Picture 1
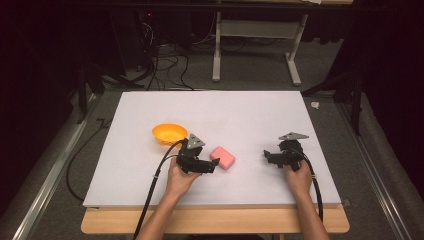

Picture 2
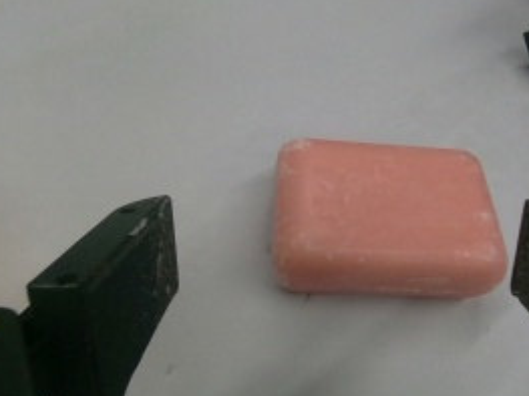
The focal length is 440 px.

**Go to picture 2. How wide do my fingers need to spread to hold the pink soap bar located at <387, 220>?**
7.5 centimeters.

